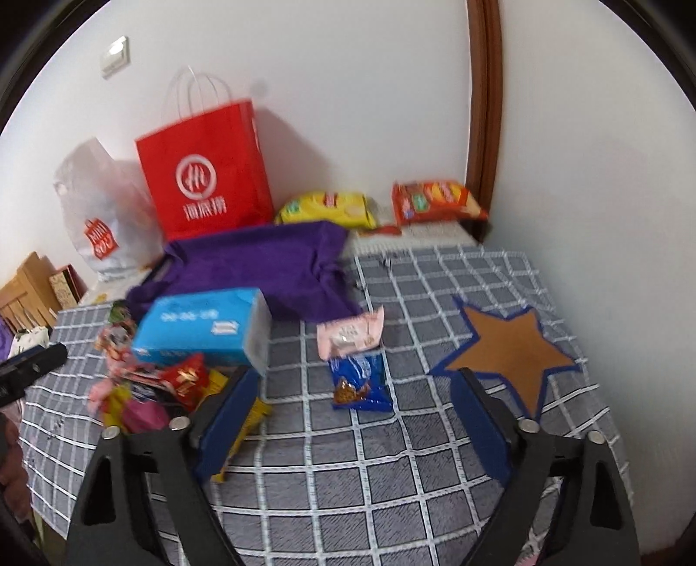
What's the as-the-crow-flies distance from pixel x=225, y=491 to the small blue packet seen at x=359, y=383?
16.0 centimeters
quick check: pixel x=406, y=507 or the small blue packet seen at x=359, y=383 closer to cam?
pixel x=406, y=507
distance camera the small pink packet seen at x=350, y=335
27.0 centimeters
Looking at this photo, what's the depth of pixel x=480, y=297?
33.4 centimeters
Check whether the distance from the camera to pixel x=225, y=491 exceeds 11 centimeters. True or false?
true
